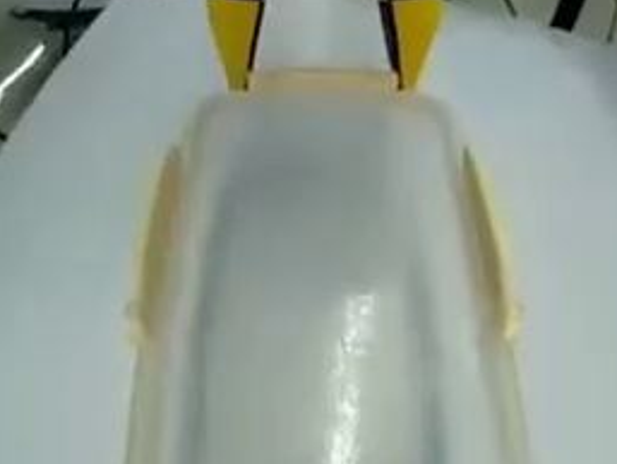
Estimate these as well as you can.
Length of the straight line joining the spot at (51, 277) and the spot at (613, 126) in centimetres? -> 42.4 centimeters.
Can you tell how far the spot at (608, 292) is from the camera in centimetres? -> 25.8 centimeters.
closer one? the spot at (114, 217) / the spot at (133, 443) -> The spot at (133, 443).
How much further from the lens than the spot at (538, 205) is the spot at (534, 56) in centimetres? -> 13.3 centimeters.
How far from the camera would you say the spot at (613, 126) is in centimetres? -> 37.1 centimeters.
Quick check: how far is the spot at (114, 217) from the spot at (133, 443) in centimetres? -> 13.6 centimeters.
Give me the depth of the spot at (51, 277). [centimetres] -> 25.0 centimeters.
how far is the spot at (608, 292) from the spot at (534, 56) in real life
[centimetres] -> 26.7 centimeters.
